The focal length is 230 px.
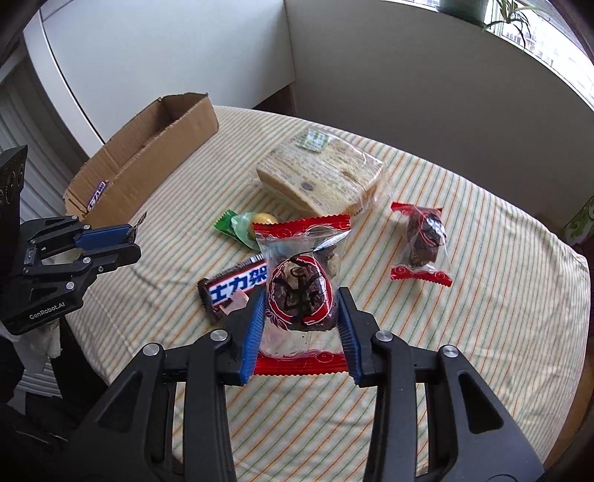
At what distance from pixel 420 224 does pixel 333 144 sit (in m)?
0.109

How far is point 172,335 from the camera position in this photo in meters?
0.165

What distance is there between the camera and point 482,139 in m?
0.444

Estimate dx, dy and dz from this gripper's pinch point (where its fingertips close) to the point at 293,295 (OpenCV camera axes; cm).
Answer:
(-0.3, -0.9, -2.8)

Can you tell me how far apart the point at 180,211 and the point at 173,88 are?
0.338 meters

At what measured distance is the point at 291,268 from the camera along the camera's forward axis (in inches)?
4.16

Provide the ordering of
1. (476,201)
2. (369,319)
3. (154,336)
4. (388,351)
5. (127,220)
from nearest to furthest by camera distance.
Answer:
(388,351) < (369,319) < (154,336) < (476,201) < (127,220)

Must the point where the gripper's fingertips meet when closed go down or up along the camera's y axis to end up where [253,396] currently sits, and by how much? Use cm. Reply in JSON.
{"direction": "down", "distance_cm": 8.5}

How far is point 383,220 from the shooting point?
20.3 cm

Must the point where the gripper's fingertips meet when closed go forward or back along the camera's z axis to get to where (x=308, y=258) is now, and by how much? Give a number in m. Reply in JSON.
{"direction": "back", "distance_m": 0.023}

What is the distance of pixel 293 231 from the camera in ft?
0.401

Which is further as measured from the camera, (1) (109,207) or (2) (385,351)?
(1) (109,207)

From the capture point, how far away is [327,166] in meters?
0.193

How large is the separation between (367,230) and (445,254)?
74 millimetres

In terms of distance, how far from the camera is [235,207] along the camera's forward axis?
0.756ft

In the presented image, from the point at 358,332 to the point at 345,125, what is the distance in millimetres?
778

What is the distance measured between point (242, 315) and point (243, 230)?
125mm

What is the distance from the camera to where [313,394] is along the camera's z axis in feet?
0.442

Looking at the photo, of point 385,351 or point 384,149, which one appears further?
point 384,149

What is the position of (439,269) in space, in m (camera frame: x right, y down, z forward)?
(0.110, 0.028, 0.153)

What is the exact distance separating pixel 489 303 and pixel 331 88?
2.373 ft

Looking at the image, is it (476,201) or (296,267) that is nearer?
(296,267)

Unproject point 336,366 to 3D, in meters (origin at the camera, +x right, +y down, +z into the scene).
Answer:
(0.018, 0.063, 0.094)

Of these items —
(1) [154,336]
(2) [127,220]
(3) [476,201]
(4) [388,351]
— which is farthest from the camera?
(2) [127,220]

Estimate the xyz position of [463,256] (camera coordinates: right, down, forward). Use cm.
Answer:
(15.5, 2.1, 17.3)

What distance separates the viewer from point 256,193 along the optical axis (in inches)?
9.33

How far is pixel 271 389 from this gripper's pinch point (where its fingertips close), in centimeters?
8.1
